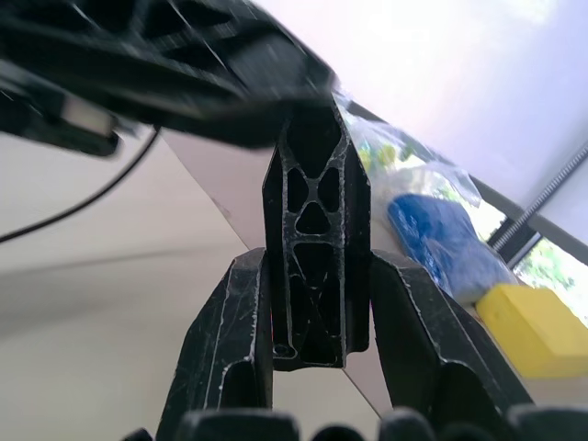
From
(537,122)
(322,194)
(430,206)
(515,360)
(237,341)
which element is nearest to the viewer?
(237,341)

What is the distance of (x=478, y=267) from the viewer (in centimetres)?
43.2

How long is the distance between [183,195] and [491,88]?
0.616 metres

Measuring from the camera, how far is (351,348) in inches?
3.60

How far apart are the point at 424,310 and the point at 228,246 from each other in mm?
325

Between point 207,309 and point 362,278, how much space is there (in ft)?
0.125

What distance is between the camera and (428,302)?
0.068 m

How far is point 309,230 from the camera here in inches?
3.39

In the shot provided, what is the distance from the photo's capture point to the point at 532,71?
25.42 inches

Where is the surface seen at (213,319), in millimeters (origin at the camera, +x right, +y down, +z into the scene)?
(-15, 19, 66)

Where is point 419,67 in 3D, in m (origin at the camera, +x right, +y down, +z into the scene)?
(0.269, -0.322, 0.766)

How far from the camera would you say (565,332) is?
379 millimetres

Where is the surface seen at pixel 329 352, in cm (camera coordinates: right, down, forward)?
(0.9, 3.3, 8.9)

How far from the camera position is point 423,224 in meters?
0.450

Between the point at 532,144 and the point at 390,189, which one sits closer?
the point at 390,189

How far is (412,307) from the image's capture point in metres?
0.067

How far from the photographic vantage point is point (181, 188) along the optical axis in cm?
42.8

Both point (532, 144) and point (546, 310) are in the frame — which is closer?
point (546, 310)

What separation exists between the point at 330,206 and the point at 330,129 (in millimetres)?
19

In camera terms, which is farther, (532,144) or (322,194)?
(532,144)

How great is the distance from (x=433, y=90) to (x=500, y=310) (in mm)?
513

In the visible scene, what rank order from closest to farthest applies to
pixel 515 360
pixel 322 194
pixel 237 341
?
pixel 237 341
pixel 322 194
pixel 515 360

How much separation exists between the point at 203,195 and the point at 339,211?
369mm
